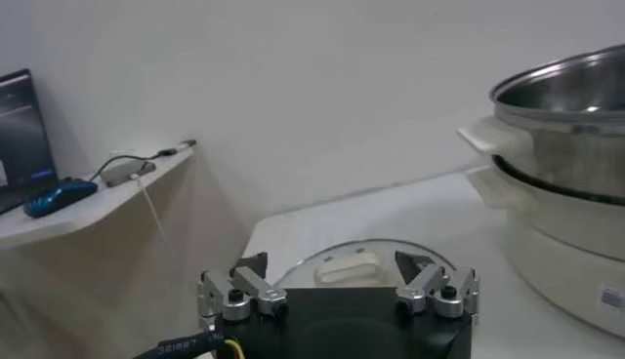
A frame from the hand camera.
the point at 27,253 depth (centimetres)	86.2
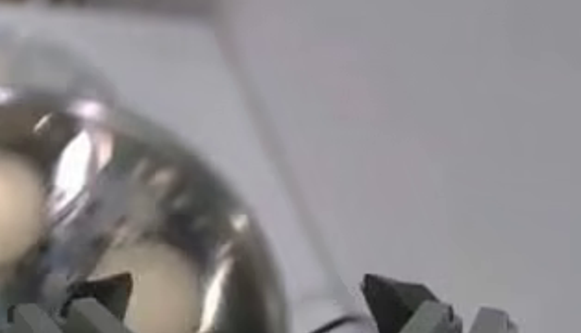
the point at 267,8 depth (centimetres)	82.8
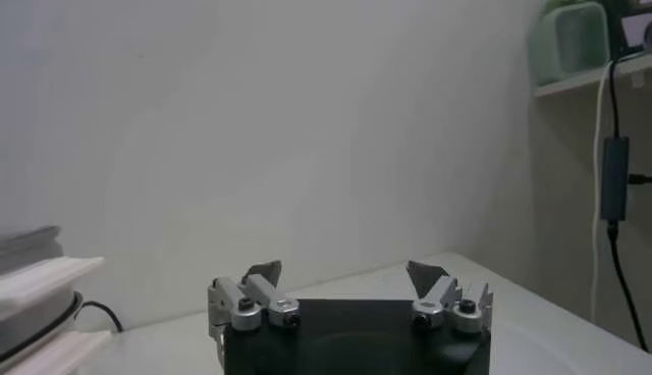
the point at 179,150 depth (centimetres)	59.0
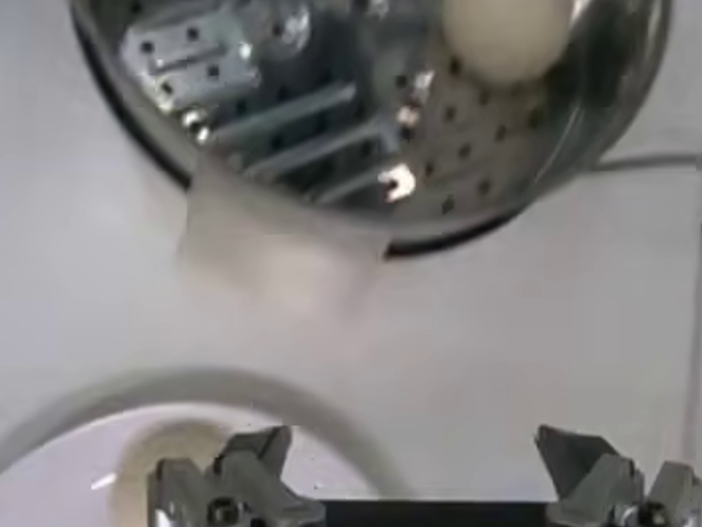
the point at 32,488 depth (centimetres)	39.3
